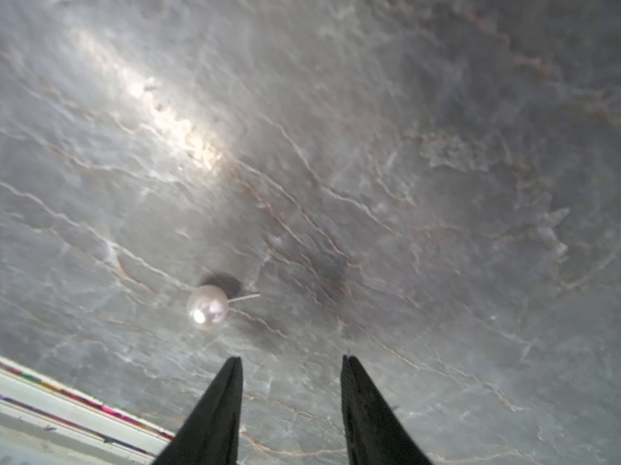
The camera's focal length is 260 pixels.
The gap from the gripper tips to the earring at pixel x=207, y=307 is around 3.8 cm.
